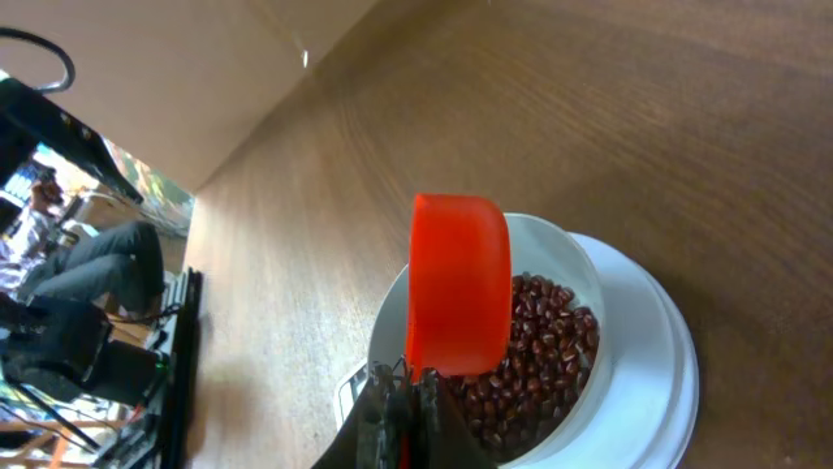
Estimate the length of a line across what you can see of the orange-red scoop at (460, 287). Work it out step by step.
True span ≈ 2.7 cm
Edge pixels: (409, 285), (511, 289)
Span in the image = √((511 − 409)² + (289 − 285)²) = 102 px
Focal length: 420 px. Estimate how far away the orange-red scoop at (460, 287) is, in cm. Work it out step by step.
Distance from the camera = focal length × true span ÷ span in the image = 420 × 2.7 ÷ 102 = 11.1 cm
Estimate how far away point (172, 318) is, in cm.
57.1
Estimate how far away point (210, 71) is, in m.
0.84
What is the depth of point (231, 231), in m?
0.69
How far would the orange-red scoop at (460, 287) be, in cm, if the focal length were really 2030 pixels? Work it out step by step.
Distance from the camera = focal length × true span ÷ span in the image = 2030 × 2.7 ÷ 102 = 53.7 cm
